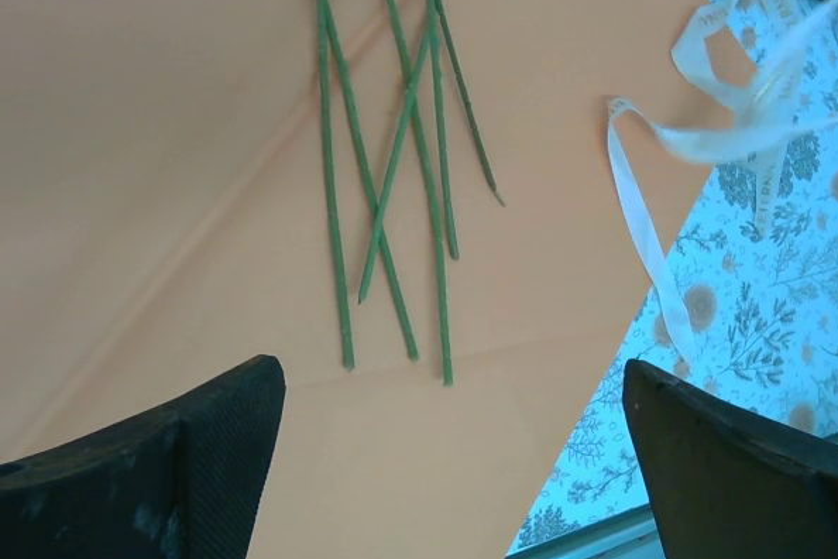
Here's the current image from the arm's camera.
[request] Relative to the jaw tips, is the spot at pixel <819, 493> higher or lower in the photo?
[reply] Lower
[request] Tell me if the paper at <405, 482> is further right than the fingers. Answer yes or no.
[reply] No
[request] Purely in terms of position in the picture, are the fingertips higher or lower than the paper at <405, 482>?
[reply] Higher
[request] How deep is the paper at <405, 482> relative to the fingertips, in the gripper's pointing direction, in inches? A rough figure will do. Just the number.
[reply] 2
